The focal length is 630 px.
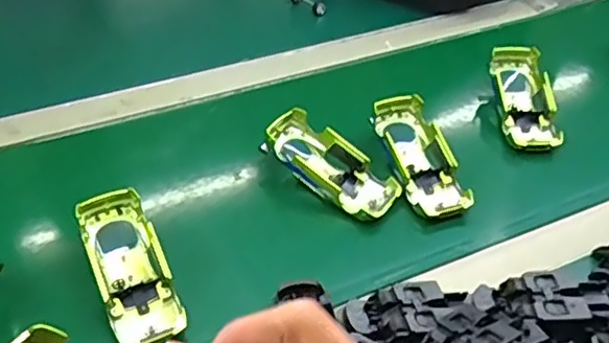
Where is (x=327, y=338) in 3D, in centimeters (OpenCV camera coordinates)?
(0.8, 6.2, 23.8)

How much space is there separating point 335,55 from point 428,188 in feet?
0.827

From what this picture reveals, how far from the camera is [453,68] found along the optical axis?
2.676 ft

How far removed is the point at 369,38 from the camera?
80.3 centimetres

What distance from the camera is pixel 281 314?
9.58 inches

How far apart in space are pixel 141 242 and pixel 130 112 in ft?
0.673

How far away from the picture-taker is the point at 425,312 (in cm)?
46.9

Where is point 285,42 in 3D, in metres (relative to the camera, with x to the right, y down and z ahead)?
(-0.026, -0.175, 0.858)

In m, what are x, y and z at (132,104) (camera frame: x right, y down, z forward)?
(-0.188, -0.073, 0.683)

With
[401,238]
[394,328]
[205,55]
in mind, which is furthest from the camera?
[205,55]

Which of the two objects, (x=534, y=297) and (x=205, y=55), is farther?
(x=205, y=55)

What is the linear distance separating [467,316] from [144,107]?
0.404 m

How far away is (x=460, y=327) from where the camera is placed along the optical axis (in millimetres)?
444

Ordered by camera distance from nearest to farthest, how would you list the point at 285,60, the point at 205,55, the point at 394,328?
the point at 394,328, the point at 285,60, the point at 205,55

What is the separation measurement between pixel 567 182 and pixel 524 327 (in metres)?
0.239

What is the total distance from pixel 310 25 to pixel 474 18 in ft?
0.736

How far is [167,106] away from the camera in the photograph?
67.8 cm

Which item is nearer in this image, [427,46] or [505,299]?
[505,299]

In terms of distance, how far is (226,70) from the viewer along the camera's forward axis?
72.8cm

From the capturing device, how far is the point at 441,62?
0.808 meters

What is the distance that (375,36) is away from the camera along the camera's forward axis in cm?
80.5

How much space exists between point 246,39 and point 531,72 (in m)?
0.401

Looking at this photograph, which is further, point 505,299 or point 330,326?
point 505,299
